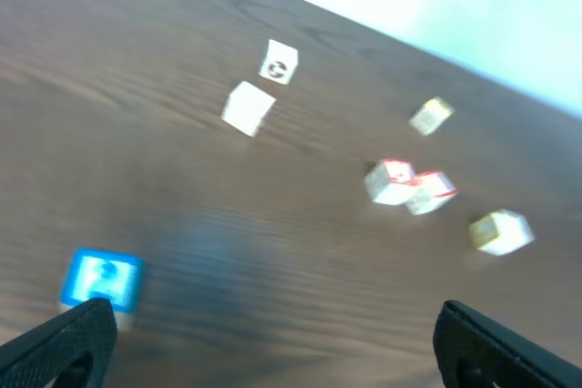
Q: If the block at 249,102 and the cube at 500,232 were packed in a box in reverse order from how the photo shows them, which side would the cube at 500,232 be on, right or left?
A: left
Q: If a tracker's offset is estimated x minus true x (rightward positive), and it put the estimate on the cube at 500,232 when the truth was the block at 249,102, is the offset negative or positive?
A: positive
